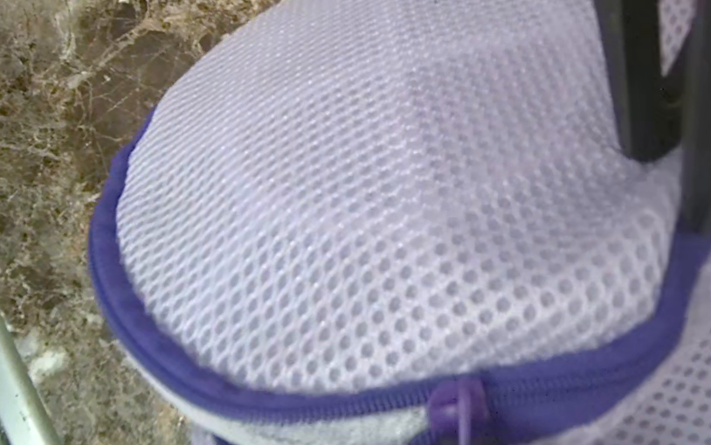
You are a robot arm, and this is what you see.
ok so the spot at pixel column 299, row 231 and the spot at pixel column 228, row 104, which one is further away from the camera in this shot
spot at pixel column 228, row 104
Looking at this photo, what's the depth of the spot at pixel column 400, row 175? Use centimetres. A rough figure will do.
11
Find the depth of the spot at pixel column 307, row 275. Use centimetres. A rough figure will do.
11
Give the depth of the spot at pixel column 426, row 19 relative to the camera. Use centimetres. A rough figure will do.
13
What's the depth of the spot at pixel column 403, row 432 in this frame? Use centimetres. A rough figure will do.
10
